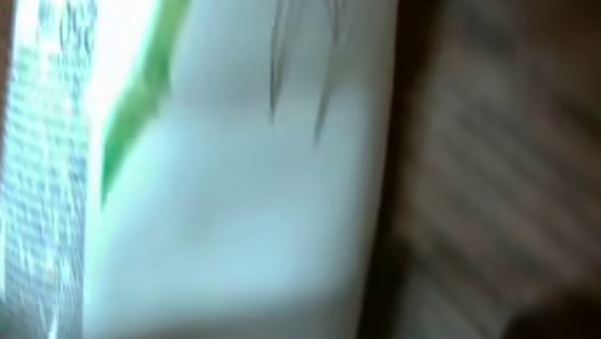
Would you say point [285, 247] sits under 100 mm away from the camera? True or false?
true
Which object has the greater depth, point [178, 209] or point [574, 266]?
Looks like point [574, 266].
How distant is point [285, 247] from point [323, 136]? (in millimeters) Roughly is fine.
16 mm
What's the distance from my viewpoint to point [598, 284]? (in millimeters) Roughly is fine.
Its depth is about 96 mm.
please estimate depth for point [136, 232]
(in millimeters) Roughly is fine.
Point [136, 232] sits about 67 mm away.
How far from the camera would you say point [542, 18] is? (in millimeters) Roughly is fine.
The camera is 91 mm from point [542, 18].
